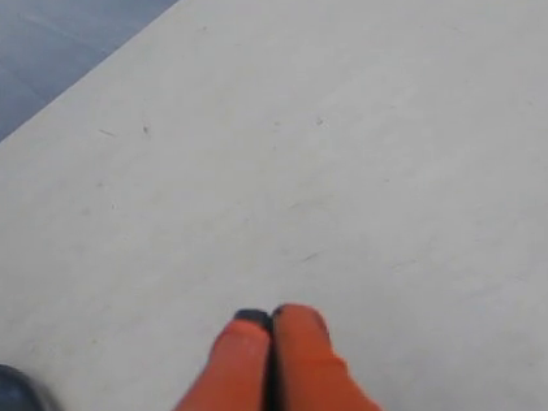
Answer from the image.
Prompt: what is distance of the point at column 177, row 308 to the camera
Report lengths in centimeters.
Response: 38.2 cm.

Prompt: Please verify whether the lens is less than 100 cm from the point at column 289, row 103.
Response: Yes.

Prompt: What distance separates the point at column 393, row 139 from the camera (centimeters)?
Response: 36.3 cm.

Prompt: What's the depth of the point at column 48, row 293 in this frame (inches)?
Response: 18.4 in.

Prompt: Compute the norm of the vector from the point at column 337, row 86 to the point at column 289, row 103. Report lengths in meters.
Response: 0.038 m.

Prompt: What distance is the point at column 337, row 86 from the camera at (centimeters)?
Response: 42.0 cm.

